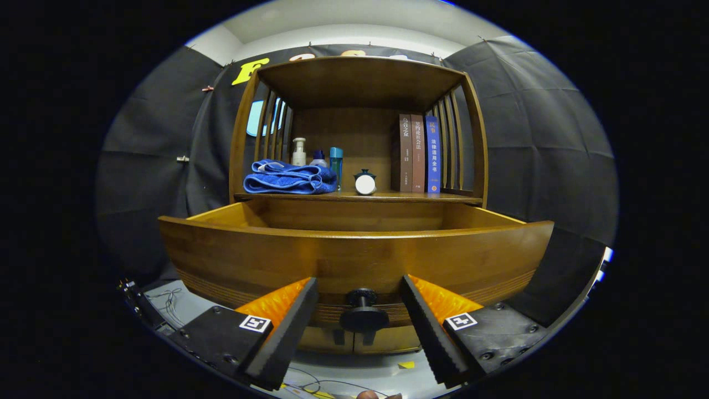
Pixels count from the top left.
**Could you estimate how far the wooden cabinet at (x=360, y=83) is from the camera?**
I'd say 42.3 cm.

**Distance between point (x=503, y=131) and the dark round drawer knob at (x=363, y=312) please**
Looks like 107.2 cm.

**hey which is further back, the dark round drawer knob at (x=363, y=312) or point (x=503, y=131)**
Point (x=503, y=131) is more distant.

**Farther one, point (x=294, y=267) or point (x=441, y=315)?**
Point (x=294, y=267) sits farther back.

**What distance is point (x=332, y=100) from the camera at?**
The depth is 53.8 cm.

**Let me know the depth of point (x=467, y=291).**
It's about 14.7 cm away.

